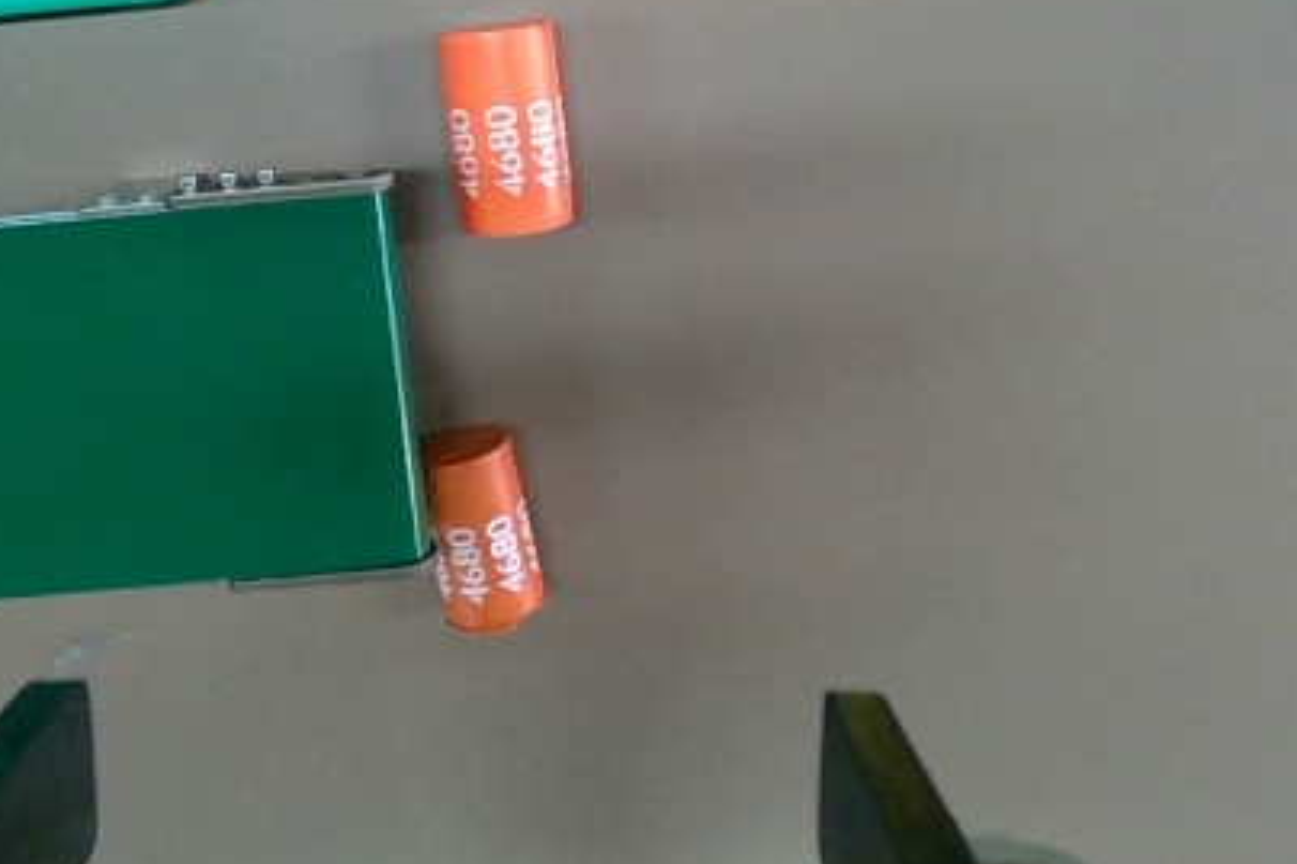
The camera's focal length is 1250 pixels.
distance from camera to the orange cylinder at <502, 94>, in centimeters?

Depth: 47.5 centimeters.

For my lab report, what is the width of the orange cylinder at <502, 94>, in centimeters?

I'd say 4.5 centimeters.

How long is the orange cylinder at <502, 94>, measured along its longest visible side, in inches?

It measures roughly 3.2 inches.

